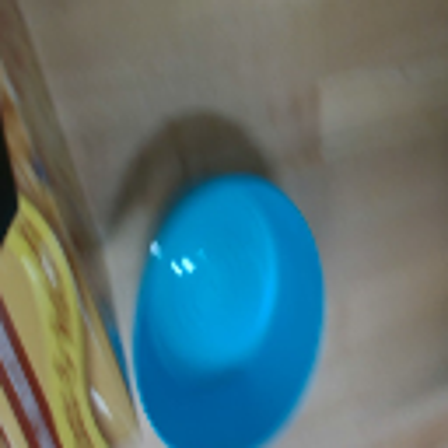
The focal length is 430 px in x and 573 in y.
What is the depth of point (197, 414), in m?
0.241
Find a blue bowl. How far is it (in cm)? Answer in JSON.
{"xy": [229, 316], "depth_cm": 25.4}
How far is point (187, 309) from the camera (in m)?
0.244
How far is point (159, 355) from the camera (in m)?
0.239
